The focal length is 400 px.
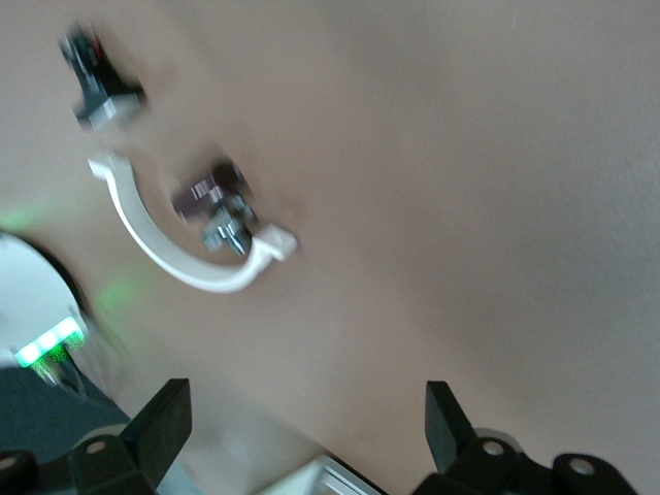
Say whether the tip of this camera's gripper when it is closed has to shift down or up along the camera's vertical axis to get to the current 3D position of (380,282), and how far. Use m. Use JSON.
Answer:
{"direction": "up", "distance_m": 0.038}

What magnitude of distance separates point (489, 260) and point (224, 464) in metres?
0.605

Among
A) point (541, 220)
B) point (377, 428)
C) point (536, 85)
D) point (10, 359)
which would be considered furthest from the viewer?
point (10, 359)

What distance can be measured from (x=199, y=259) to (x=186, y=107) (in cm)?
15.1

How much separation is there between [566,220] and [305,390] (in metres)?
0.324

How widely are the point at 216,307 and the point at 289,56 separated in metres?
0.275

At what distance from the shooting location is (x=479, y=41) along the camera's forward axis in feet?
0.685

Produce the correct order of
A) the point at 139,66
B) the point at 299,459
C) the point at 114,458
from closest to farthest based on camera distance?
the point at 114,458 < the point at 139,66 < the point at 299,459

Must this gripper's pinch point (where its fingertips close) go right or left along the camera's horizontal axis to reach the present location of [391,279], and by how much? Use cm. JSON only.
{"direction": "right", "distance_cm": 5.6}

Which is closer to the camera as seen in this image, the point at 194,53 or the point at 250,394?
the point at 194,53

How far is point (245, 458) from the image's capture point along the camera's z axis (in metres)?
0.622

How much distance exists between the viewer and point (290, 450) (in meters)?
0.549

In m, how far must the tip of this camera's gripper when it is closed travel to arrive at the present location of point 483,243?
0.168

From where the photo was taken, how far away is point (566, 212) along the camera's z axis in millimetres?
238

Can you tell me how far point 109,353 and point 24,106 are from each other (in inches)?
14.81

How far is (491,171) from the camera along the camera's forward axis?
9.53 inches

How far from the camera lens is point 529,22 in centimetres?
19.6

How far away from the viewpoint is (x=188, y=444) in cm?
68.5

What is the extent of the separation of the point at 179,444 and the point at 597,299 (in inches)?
10.22

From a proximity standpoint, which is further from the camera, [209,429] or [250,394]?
[209,429]

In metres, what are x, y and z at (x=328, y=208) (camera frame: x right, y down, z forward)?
(-0.004, -0.033, 0.304)

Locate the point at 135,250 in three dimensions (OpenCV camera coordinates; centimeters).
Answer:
(-21.5, -0.2, 43.2)

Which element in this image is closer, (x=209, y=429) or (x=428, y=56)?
(x=428, y=56)

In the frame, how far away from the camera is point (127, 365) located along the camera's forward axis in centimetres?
60.6

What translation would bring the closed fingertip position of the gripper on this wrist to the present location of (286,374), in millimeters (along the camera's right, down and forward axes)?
(-43, 76, 285)

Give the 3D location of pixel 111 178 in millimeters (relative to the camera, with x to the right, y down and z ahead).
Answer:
(-195, -64, 350)

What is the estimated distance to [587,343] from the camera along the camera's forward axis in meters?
0.280
